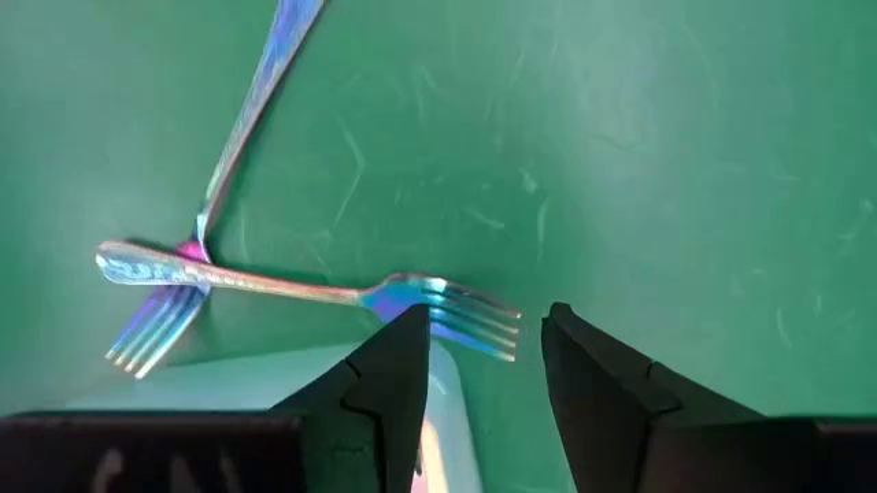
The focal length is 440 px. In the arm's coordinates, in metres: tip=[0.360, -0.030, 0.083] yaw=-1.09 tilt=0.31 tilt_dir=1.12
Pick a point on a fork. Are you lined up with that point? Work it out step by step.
Fork: pixel (470, 321)
Where the gripper would land: (502, 271)
Gap right in the image ≈ -0.014 m
Gap up in the image ≈ -0.022 m
Image right, in the arm's axes = (cos(yaw), sin(yaw)) = (cos(-1.09), sin(-1.09)) = (0.462, -0.887)
Image up, in the arm's axes = (-sin(yaw), cos(yaw)) = (0.887, 0.462)
Move = gap right × image right + gap up × image up = -0.014 × (0.462, -0.887) + (-0.022) × (0.887, 0.462) = (-0.026, 0.002) m
Target = tip + move = (0.360, -0.030) + (-0.026, 0.002) = (0.334, -0.028) m
Length of the move = √((-0.026)² + 0.002²) = 0.026 m
Lined up (within 0.02 m)? 0.026 ≥ 0.02, so no
